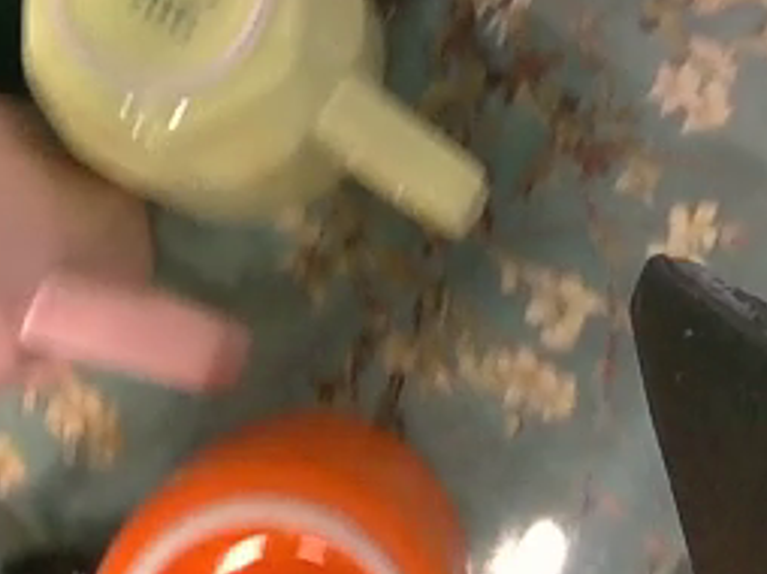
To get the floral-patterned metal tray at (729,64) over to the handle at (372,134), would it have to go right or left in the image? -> Left
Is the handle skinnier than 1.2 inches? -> Yes
